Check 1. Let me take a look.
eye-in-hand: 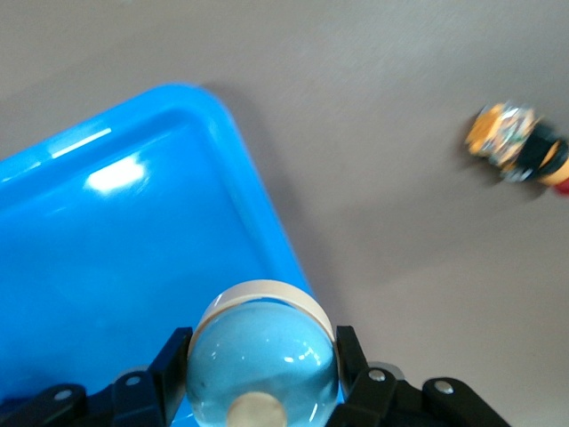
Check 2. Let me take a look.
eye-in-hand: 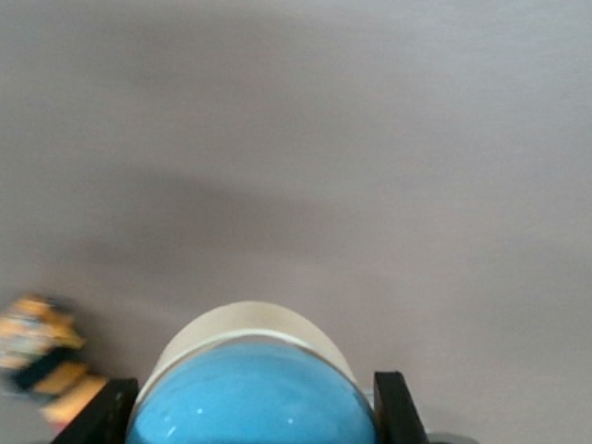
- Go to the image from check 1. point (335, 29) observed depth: 22.6 centimeters
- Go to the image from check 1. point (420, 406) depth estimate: 10.3 centimeters
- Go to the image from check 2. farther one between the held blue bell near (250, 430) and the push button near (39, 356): The push button
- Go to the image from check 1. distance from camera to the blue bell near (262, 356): 11.6 centimeters
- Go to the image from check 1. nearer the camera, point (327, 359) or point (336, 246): Point (327, 359)
